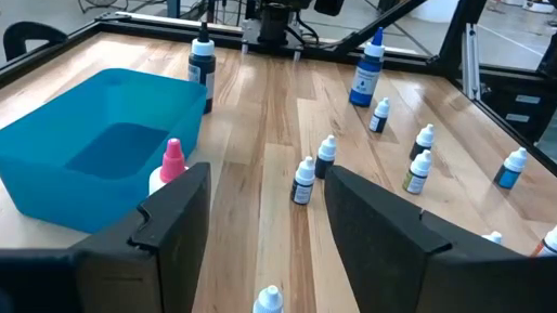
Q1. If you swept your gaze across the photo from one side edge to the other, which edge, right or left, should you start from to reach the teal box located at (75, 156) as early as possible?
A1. left

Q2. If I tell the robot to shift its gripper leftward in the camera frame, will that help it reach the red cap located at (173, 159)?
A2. yes

